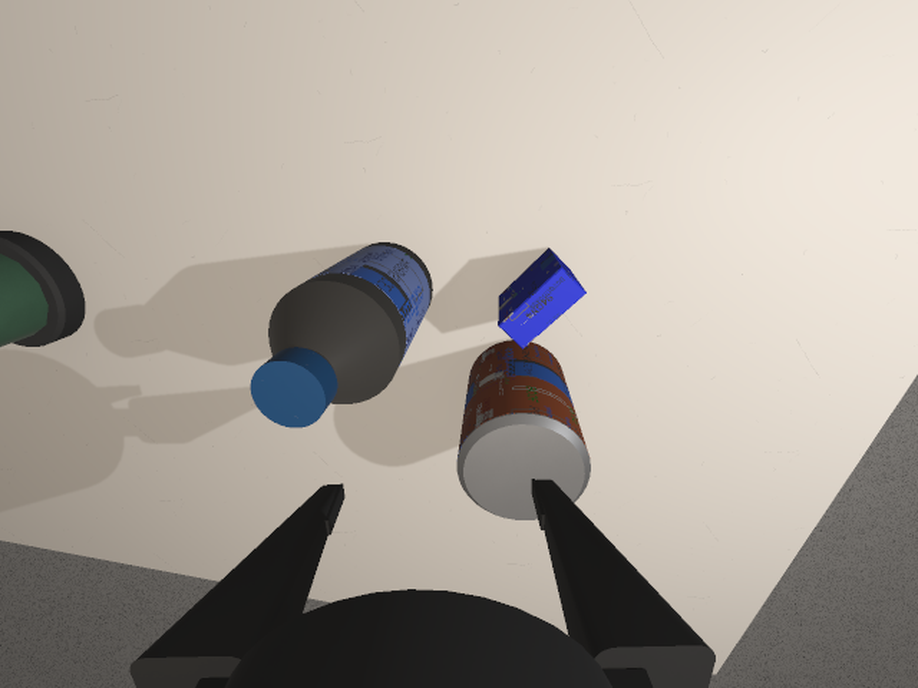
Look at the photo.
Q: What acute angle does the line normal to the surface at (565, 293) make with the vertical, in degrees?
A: 0 deg
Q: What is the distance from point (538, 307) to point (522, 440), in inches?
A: 3 inches
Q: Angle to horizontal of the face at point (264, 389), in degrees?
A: 0 deg
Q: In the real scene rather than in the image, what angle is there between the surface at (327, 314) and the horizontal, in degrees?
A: 57 deg
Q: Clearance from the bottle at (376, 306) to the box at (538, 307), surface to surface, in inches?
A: 2 inches
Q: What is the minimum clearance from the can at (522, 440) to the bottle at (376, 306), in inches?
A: 2 inches
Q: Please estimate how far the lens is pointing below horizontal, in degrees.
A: 67 deg
